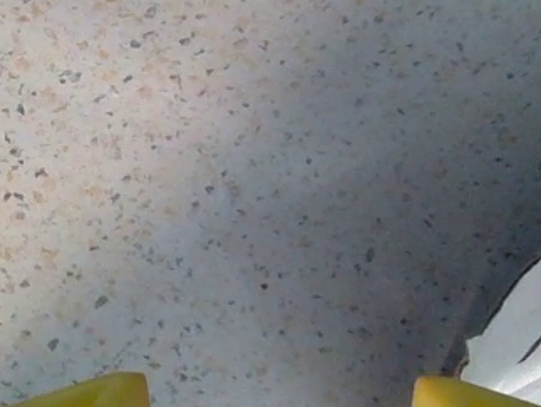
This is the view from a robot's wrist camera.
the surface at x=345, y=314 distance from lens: 23.6 centimetres
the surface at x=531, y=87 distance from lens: 25.9 centimetres
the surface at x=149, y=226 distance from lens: 21.0 centimetres
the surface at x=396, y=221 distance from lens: 24.1 centimetres
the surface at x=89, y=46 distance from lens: 20.0 centimetres
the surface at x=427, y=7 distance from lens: 24.0 centimetres
